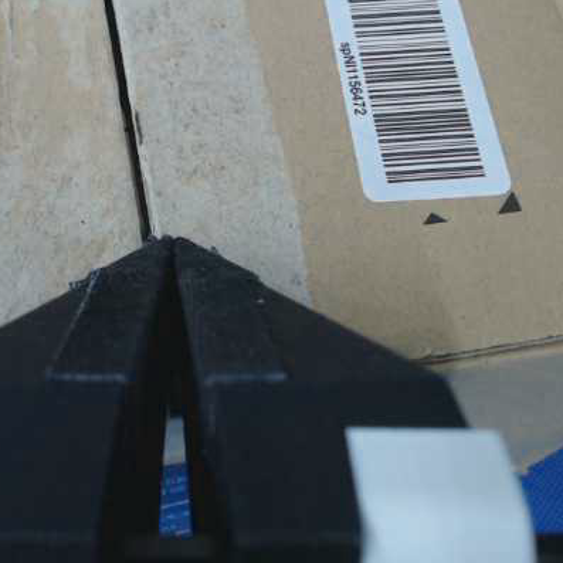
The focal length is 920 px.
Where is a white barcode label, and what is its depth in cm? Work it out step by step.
Location: (426, 138)
Opposite edges: (345, 97), (476, 70)
Span in the image = sqrt((476 - 345)^2 + (97 - 70)^2) = 134 px
Real span ≈ 2.7 cm
Depth = focal length * real span / span in the image = 920 * 2.7 / 134 = 18.5 cm
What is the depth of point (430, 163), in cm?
17.5
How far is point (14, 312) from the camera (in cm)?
16.6
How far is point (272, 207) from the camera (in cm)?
17.1
